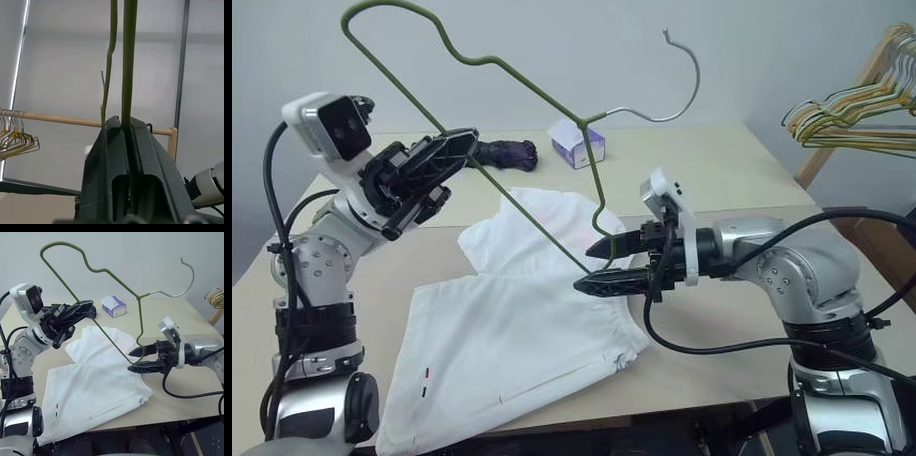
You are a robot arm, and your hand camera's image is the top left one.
<question>Compute the depth of point (x=114, y=138) in camera coordinates. In metres, please.</question>
<answer>Approx. 0.072 m.</answer>
<question>Which has the lower depth value, point (x=16, y=129) or point (x=10, y=95)?</question>
<answer>Point (x=16, y=129).</answer>
<question>How far is point (x=209, y=216) from where the picture was taken? In metres, please.</question>
<answer>Approx. 0.136 m.</answer>
<question>Which is the more distant of point (x=17, y=115) and point (x=177, y=102)?</question>
<answer>Point (x=177, y=102).</answer>
